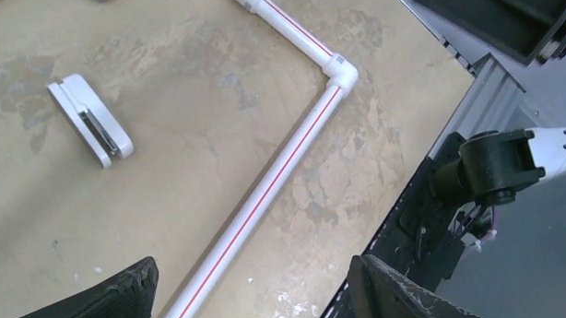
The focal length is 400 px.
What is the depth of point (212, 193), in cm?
47.2
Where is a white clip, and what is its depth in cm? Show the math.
Position in the image: (98, 126)
Edge pixels: (63, 79), (120, 158)
Apparent size = √((120 − 63)² + (158 − 79)²) = 97 px
Real size ≈ 10.0 cm
Depth = focal length × real size ÷ apparent size = 400 × 10.0 ÷ 97 = 41.2 cm
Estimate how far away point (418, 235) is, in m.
0.546
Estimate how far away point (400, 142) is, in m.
0.592
